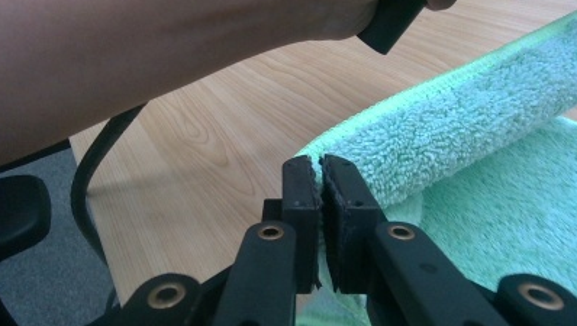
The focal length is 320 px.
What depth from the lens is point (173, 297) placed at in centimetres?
5.5

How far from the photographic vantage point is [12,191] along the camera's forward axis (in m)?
0.283

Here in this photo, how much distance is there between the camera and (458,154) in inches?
4.56

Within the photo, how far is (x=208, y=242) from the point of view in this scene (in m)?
0.198

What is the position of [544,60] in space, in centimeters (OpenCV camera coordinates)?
(12.4, -5.0, 15.2)

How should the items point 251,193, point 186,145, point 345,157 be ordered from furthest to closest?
point 186,145 > point 251,193 > point 345,157

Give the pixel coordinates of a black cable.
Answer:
(81, 178)

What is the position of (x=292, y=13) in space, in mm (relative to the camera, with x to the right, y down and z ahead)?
(2, -70, 147)

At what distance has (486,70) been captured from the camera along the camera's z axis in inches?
5.86

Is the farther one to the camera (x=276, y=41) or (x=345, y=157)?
(x=276, y=41)

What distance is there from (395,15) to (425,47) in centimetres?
19.9

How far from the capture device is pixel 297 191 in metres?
0.083

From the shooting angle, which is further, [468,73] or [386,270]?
[468,73]

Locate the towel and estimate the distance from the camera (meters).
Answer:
[461,126], 0.122 meters

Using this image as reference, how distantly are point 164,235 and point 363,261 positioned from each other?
0.166m

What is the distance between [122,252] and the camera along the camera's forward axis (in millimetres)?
201

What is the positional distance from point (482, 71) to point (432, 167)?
0.231ft

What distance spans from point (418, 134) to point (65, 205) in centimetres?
136.7

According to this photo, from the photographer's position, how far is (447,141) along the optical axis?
117mm
